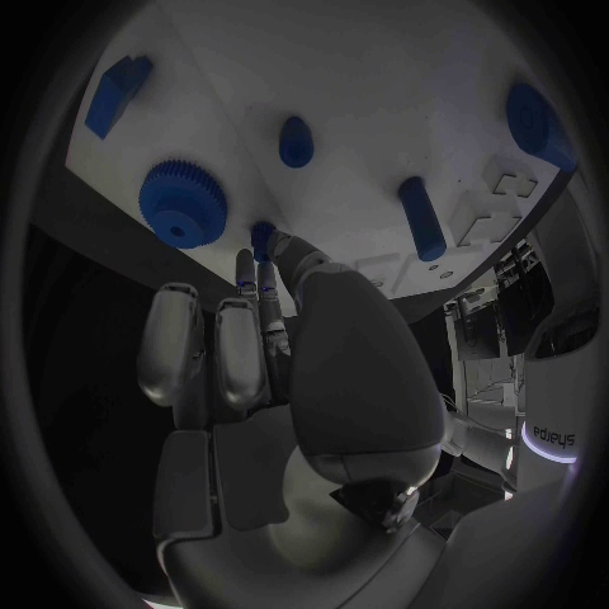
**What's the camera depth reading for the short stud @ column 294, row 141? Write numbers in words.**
Five centimetres.

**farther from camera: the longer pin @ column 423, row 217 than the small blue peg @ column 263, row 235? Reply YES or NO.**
NO.

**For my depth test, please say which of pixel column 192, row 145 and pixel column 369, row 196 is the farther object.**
Pixel column 369, row 196.

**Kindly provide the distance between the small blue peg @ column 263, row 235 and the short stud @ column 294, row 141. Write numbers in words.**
Eight centimetres.

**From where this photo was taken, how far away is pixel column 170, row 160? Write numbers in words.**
Seven centimetres.

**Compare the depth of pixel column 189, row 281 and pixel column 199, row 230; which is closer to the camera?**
Pixel column 199, row 230.

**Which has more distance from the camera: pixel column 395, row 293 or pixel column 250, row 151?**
Pixel column 395, row 293.

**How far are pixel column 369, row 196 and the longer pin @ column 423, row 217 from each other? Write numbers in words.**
Three centimetres.

